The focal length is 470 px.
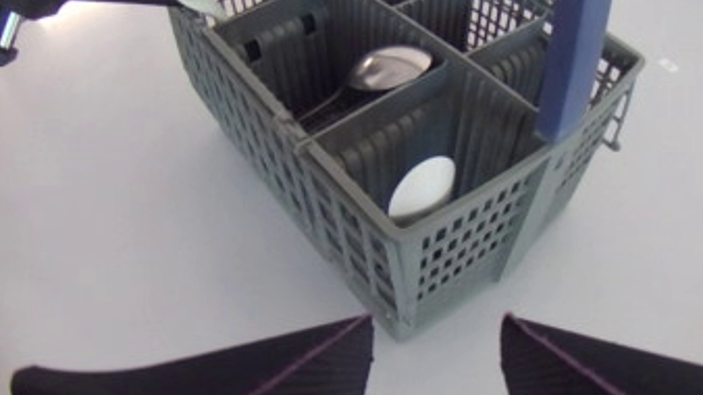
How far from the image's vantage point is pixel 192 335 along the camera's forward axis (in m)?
0.248

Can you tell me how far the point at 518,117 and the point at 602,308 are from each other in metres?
0.136

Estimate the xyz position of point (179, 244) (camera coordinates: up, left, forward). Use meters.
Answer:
(-0.028, 0.109, 0.283)

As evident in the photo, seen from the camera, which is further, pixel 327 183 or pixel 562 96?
pixel 327 183

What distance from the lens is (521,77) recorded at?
0.219 metres

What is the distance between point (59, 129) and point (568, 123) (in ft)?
1.315

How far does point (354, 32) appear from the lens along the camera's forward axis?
24.8 centimetres

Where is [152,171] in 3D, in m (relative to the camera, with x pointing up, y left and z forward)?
(0.018, 0.144, 0.320)

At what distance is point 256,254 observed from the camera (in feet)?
0.900

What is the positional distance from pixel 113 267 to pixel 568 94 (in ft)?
0.905

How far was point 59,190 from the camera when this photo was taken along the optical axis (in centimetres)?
32.1

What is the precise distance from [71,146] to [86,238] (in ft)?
0.332

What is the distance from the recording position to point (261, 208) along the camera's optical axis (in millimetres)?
293

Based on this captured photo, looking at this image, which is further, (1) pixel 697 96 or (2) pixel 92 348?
(1) pixel 697 96

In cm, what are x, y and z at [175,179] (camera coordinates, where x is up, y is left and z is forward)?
(1.2, 12.3, 31.3)

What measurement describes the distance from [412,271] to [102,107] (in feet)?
1.095

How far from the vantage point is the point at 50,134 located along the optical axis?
360 millimetres

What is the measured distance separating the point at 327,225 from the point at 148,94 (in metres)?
0.259

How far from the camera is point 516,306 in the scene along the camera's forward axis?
24.1 cm

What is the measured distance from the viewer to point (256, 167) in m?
0.262

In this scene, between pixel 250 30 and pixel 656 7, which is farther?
pixel 656 7

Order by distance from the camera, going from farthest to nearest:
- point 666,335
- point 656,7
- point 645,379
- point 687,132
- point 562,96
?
point 656,7 > point 687,132 > point 666,335 > point 562,96 > point 645,379

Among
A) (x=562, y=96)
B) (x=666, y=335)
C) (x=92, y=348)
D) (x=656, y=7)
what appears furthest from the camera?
(x=656, y=7)
